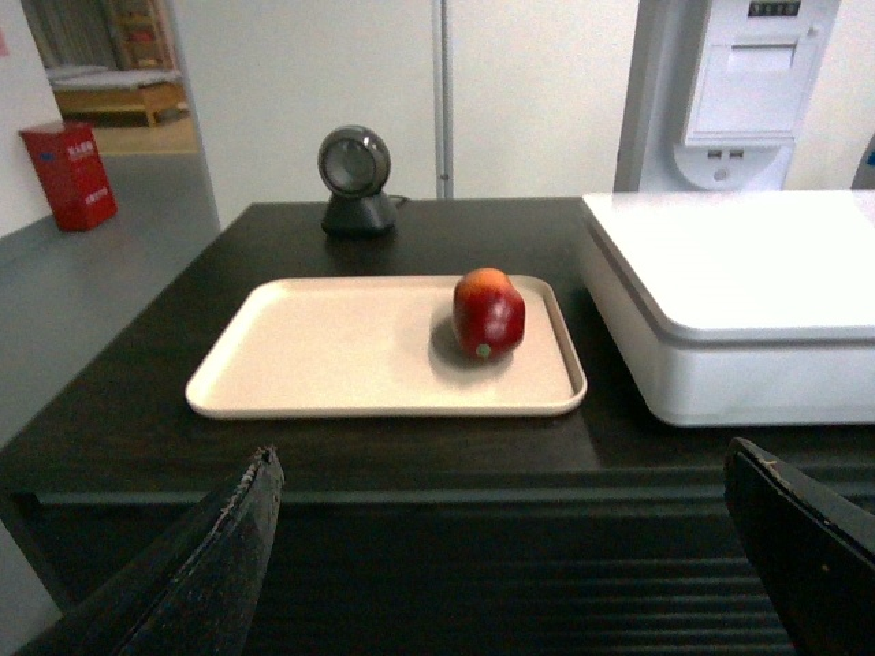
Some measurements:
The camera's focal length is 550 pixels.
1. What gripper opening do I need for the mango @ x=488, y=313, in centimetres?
My estimate is 5.8 centimetres.
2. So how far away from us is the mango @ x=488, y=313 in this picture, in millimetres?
About 426 millimetres.
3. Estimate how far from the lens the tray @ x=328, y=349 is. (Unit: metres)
0.480 metres, roughly.
